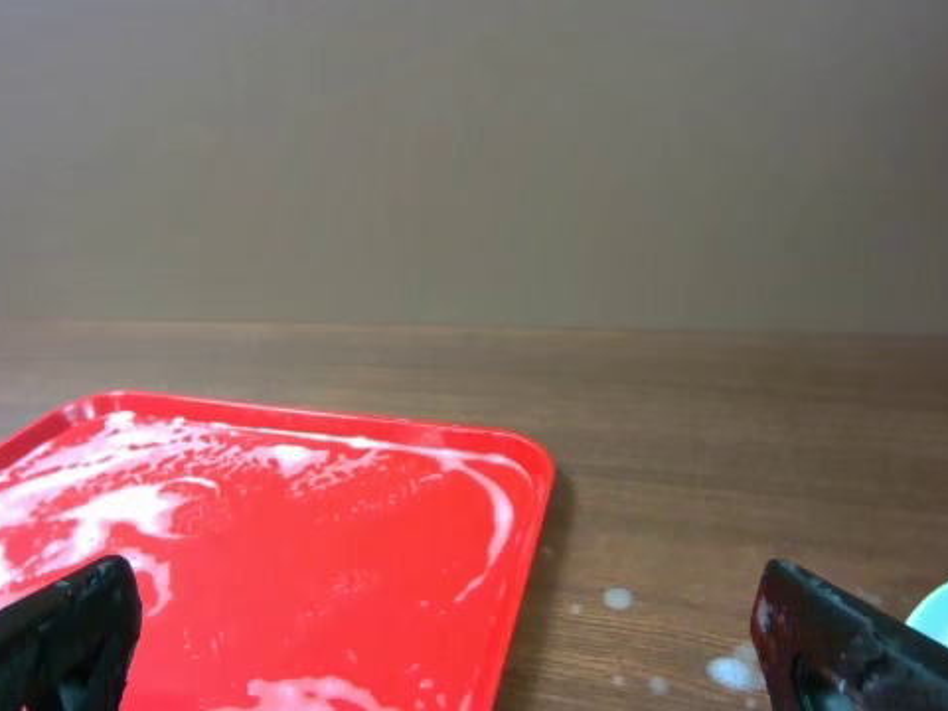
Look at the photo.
Q1. Is the red tray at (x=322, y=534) left or right of the robot hand?
[A] left
[B] right
A1. [A]

Q2. Estimate the camera's range to the red tray.
[A] 0.378 m
[B] 0.228 m
A2. [A]

